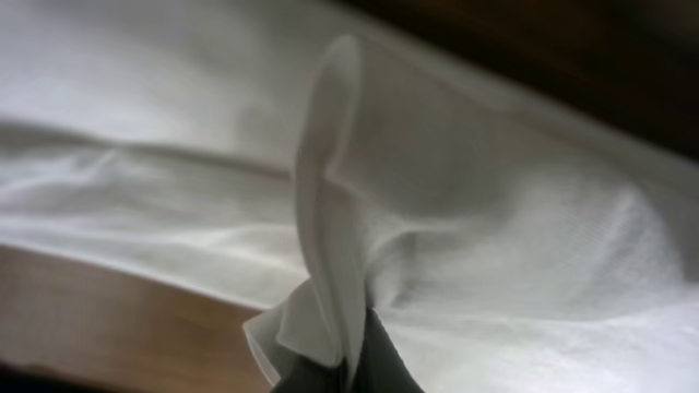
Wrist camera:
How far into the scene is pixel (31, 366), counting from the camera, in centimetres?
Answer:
24 cm.
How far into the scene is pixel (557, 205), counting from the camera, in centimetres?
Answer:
12 cm.
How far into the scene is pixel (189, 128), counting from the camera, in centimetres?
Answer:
11 cm.
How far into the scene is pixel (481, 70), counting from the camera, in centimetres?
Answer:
9 cm.
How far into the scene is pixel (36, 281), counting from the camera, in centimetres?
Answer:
18 cm.
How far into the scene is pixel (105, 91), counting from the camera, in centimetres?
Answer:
11 cm.
